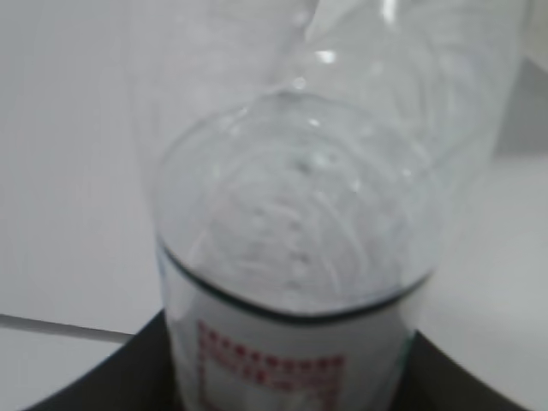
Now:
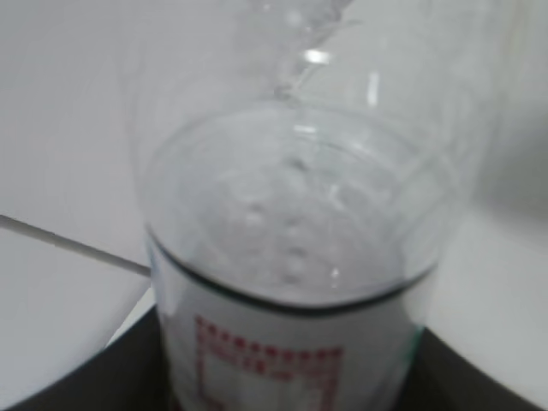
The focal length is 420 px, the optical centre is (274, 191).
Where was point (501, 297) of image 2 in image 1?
[516, 222]
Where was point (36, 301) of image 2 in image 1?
hidden
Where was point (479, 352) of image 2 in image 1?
[514, 284]
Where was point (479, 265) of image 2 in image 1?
[484, 200]
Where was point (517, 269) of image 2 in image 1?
[522, 189]
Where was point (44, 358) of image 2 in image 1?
out of view
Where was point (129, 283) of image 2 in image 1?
hidden
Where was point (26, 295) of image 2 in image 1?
hidden
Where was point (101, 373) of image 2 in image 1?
on the gripper
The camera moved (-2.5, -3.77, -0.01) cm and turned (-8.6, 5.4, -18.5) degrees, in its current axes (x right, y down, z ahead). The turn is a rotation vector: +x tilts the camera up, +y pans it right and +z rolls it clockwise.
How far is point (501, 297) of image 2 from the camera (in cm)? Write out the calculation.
In image 1: (516, 222)
Lens distortion: small
Without the rotation = (516, 222) rotated by (8.6, -5.4, 18.5) degrees = (453, 225)
Shift in y = 225 − 297 = -72 px
Pixels from centre = 225 − 191 = 34 px
Depth = (focal length × move down − pixels from centre × move ahead) ÷ shift = (420 × (-3.77) − 34 × (-0.01)) ÷ (-72) = (-1583.4 − (-0.34)) ÷ (-72) = -1583.06 ÷ (-72) = 22.0 cm
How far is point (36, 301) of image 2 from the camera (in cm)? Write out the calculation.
In image 1: hidden, so can't triangulate
Depth ≈ 31.1 cm
